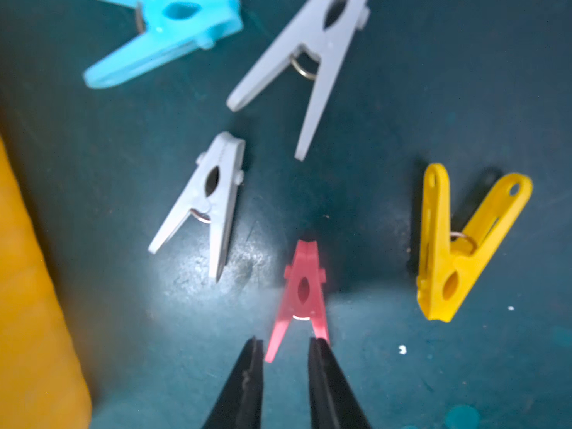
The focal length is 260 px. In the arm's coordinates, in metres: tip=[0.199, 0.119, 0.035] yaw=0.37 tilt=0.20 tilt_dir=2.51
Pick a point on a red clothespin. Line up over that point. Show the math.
Red clothespin: pixel (302, 292)
Spot straight below the gripper: (290, 320)
Error right in the image ≈ 0.004 m
Error up in the image ≈ 0.014 m
Image right, in the arm's axes = (cos(yaw), sin(yaw)) = (cos(0.37), sin(0.37)) = (0.932, 0.362)
Image up, in the arm's axes = (-sin(yaw), cos(yaw)) = (-0.362, 0.932)
Move = error right × image right + error up × image up = 0.004 × (0.932, 0.362) + 0.014 × (-0.362, 0.932) = (-0.001, 0.014) m
New position = tip + move = (0.199, 0.119) + (-0.001, 0.014) = (0.198, 0.133) m
Distance to move = √((-0.001)² + 0.014²) = 0.014 m
Lined up to begin with (within 0.02 m)? 0.014 < 0.02, so yes
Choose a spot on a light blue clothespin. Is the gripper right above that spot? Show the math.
Light blue clothespin: pixel (174, 26)
Spot straight below the gripper: (290, 320)
Error right in the image ≈ -0.042 m
Error up in the image ≈ 0.107 m
Image right, in the arm's axes = (cos(yaw), sin(yaw)) = (cos(0.37), sin(0.37)) = (0.932, 0.362)
Image up, in the arm's axes = (-sin(yaw), cos(yaw)) = (-0.362, 0.932)
Move = error right × image right + error up × image up = -0.042 × (0.932, 0.362) + 0.107 × (-0.362, 0.932) = (-0.078, 0.085) m
New position = tip + move = (0.199, 0.119) + (-0.078, 0.085) = (0.121, 0.204) m
Distance to move = √((-0.078)² + 0.085²) = 0.115 m
Lined up (within 0.02 m)? 0.115 ≥ 0.02, so no
